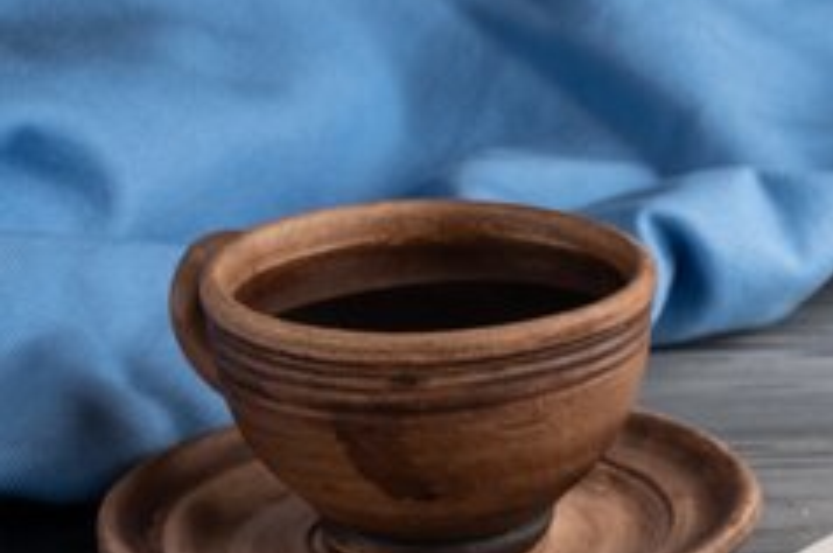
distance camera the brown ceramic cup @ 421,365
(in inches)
approx. 35 in
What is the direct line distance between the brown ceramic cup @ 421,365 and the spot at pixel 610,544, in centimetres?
approx. 8 cm
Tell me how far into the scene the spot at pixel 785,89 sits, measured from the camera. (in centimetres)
approx. 120 cm
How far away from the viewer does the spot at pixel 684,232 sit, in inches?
approx. 42 in
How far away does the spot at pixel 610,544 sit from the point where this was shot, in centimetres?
approx. 93 cm
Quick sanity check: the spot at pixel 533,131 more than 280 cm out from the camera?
no
